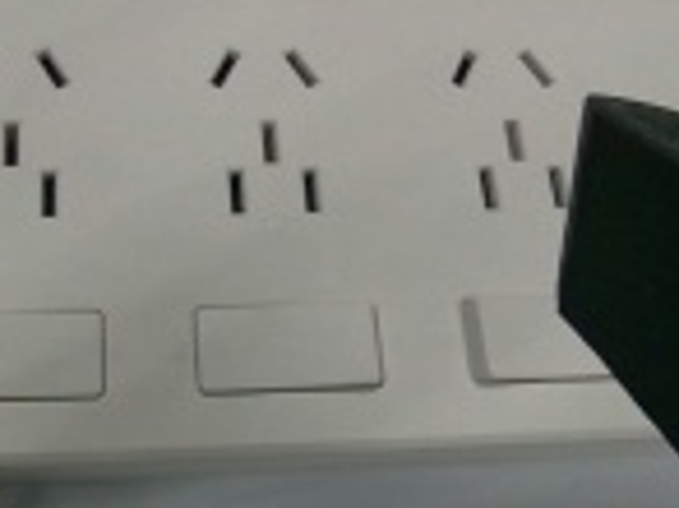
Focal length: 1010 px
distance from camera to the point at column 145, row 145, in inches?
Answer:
The point at column 145, row 145 sits about 6.6 inches away.
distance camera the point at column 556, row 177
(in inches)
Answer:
7.2 inches, roughly.
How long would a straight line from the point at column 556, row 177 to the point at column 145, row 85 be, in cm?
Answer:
About 7.4 centimeters, straight-line.
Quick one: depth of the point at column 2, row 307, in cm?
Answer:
I'd estimate 15.3 centimeters.
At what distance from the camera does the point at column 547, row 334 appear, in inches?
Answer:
Looks like 6.7 inches.
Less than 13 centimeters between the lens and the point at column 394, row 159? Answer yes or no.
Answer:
No
